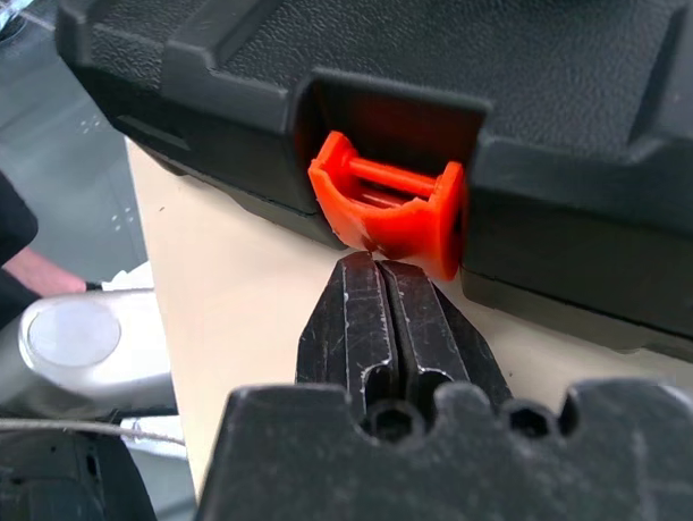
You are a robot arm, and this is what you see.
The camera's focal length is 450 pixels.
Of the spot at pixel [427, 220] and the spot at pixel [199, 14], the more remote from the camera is the spot at pixel [199, 14].
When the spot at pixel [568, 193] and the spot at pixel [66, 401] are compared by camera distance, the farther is the spot at pixel [66, 401].
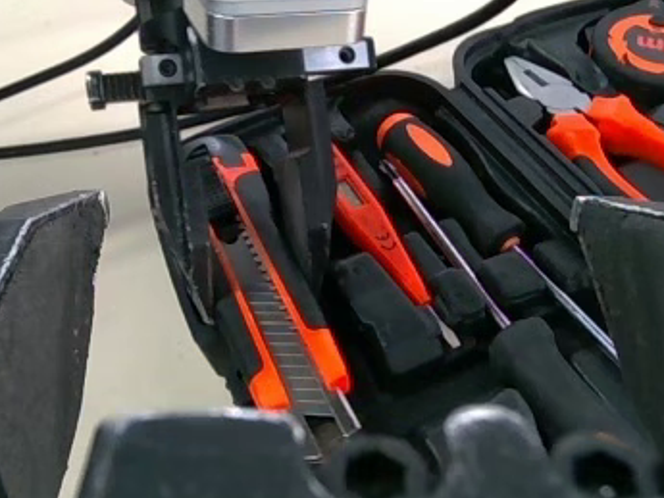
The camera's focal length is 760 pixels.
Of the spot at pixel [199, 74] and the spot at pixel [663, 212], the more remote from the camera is the spot at pixel [199, 74].
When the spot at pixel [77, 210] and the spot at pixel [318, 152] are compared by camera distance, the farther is the spot at pixel [318, 152].
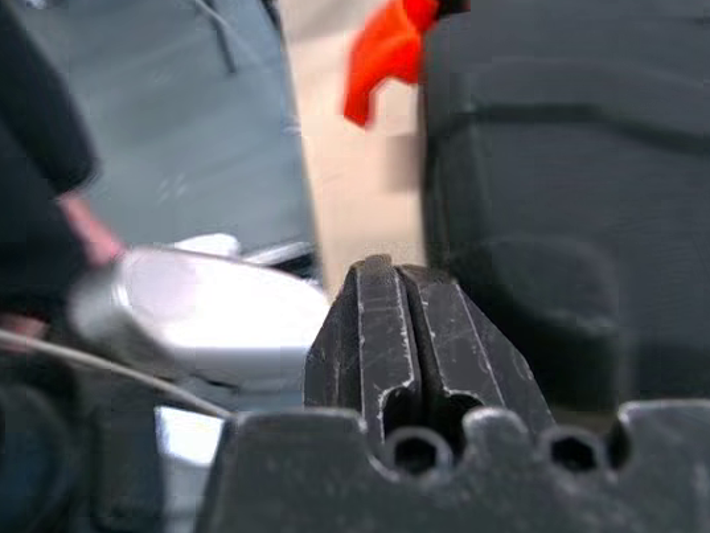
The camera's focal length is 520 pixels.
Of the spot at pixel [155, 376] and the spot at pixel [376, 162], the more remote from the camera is the spot at pixel [155, 376].
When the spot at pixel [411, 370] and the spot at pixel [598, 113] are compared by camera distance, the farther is the spot at pixel [598, 113].
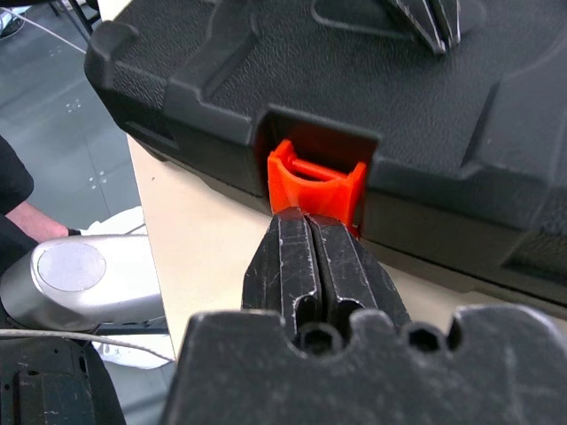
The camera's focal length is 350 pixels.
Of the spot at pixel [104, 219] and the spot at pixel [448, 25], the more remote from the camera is the spot at pixel [104, 219].
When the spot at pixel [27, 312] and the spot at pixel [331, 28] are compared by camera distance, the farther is the spot at pixel [27, 312].
